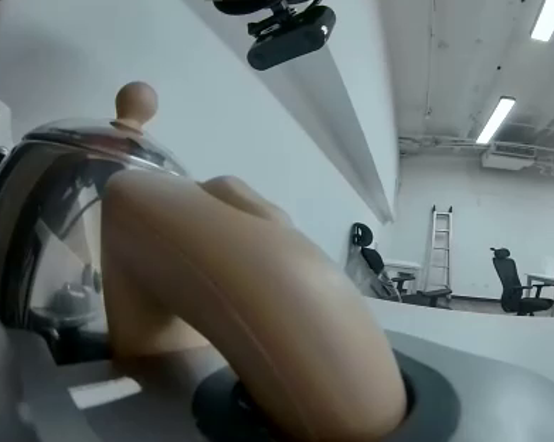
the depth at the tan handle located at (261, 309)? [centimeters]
Its depth is about 6.4 centimeters.
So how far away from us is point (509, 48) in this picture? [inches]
41.9 inches or so.
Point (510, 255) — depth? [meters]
Estimated at 2.450 meters.
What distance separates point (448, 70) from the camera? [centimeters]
The camera is 180.3 centimeters from point (448, 70).
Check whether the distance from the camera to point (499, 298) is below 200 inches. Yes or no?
Yes
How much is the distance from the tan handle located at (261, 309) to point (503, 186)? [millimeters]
Best guess: 5211 millimeters.
